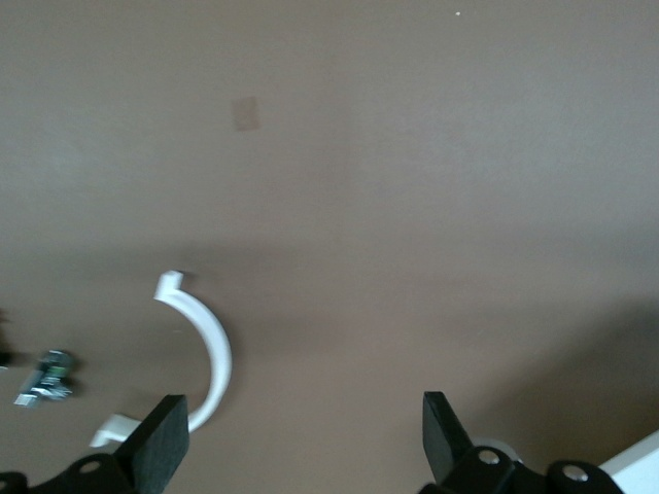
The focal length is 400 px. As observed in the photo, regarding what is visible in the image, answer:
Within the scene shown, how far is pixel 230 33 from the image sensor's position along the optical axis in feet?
1.189

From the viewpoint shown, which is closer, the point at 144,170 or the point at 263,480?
the point at 144,170

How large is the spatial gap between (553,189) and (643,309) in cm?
15.8

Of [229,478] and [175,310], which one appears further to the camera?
[229,478]

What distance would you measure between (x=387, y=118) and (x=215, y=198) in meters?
0.181

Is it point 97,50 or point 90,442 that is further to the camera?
point 90,442

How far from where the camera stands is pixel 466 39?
1.193 feet

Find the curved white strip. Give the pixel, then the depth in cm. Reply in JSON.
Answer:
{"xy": [220, 354], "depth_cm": 40.1}

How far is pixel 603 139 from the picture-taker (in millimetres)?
378

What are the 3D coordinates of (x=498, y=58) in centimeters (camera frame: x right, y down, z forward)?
(15.4, -17.9, 36.6)

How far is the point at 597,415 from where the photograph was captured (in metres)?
0.421

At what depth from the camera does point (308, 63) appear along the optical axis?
367 mm

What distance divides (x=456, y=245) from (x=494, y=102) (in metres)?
0.139

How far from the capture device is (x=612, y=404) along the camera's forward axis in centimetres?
42.0

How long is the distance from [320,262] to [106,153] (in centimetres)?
23.0

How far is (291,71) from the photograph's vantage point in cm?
36.8

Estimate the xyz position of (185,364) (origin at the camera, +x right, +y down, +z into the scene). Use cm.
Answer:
(-15.2, 11.7, 41.2)

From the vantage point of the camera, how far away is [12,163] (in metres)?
0.380
